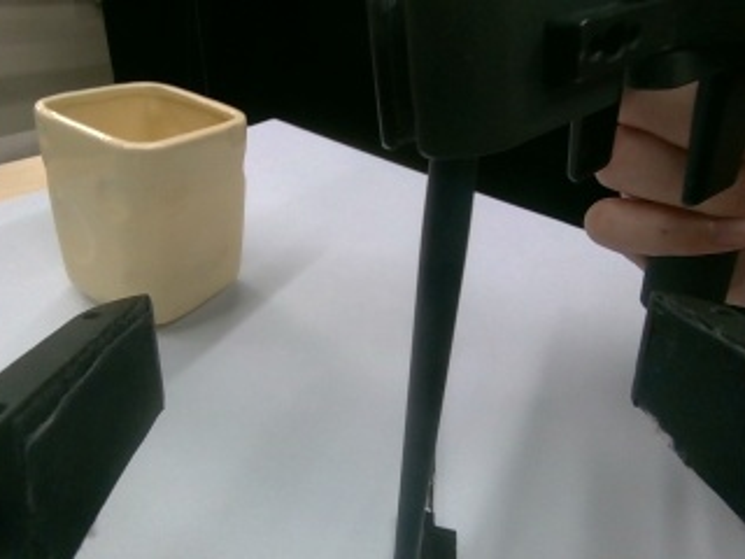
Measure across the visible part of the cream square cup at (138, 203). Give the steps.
Physical size ≈ 9.6 cm
Edges: (52, 203), (243, 203)
Apparent size = 243 - 52 = 191 px
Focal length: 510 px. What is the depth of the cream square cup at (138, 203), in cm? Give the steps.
Distance = focal length * physical size / apparent size = 510 * 9.6 / 191 = 25.6 cm
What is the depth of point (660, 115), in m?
0.140
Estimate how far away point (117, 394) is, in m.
0.076
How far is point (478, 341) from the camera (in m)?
0.323
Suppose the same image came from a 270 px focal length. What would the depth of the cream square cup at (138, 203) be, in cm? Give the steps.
Distance = focal length * physical size / apparent size = 270 * 9.6 / 191 = 13.6 cm
